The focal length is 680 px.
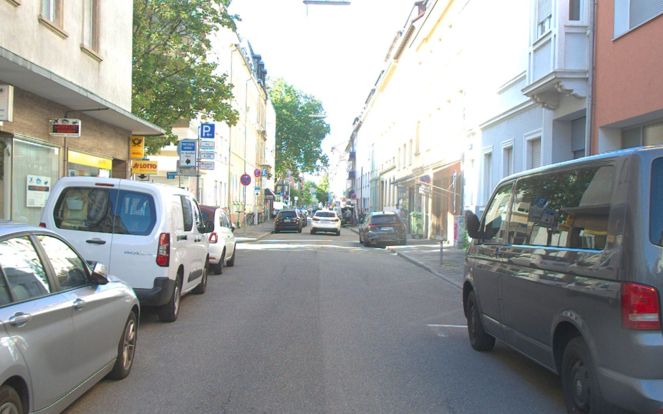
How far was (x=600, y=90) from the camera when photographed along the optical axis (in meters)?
13.9

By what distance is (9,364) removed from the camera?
324 centimetres

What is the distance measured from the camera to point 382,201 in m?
61.2

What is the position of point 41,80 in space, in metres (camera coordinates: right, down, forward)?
(-5.44, -2.26, 12.79)

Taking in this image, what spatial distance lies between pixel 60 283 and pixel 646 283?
3.72 metres

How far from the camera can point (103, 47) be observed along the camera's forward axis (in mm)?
18736

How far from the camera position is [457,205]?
97.9 feet

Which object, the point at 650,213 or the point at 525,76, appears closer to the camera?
the point at 650,213

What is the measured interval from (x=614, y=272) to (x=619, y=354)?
50 centimetres

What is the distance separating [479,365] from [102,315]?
12.4 ft

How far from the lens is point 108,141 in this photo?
19.2 metres

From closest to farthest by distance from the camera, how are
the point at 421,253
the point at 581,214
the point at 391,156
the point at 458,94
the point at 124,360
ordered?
the point at 581,214 → the point at 124,360 → the point at 421,253 → the point at 458,94 → the point at 391,156

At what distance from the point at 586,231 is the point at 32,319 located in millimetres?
3754

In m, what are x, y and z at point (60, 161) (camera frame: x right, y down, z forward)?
(-6.22, -0.99, 15.68)

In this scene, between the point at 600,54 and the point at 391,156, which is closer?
the point at 600,54

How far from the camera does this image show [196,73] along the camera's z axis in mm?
29837

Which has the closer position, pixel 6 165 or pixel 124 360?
pixel 124 360

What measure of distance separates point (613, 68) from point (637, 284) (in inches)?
406

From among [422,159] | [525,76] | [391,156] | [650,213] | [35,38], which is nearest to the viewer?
[650,213]

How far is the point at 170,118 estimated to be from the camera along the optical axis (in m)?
31.0

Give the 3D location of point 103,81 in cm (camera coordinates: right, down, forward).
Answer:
(-627, -329, 1878)

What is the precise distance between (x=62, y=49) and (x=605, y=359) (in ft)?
47.8

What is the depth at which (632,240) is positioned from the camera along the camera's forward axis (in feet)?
13.7
